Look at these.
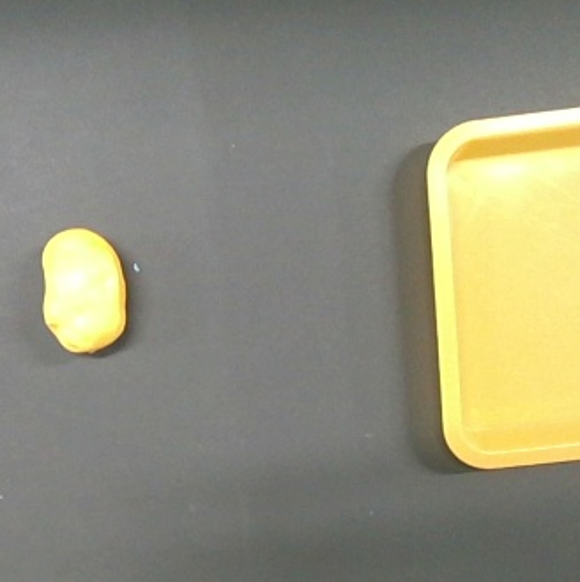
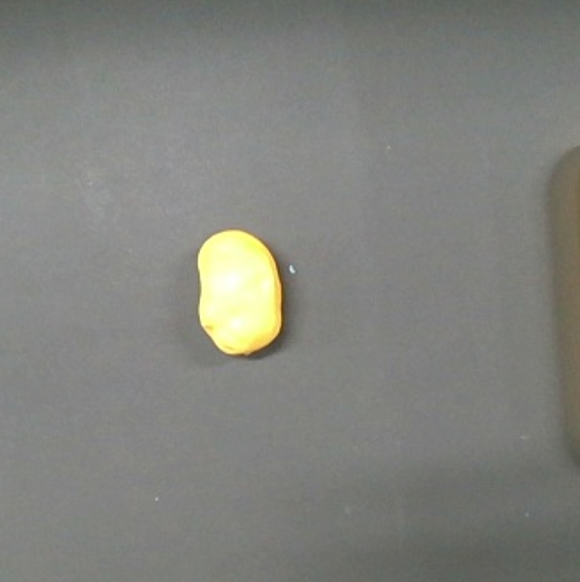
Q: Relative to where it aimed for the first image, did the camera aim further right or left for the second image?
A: left
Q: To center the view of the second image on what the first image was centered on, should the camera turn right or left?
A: right
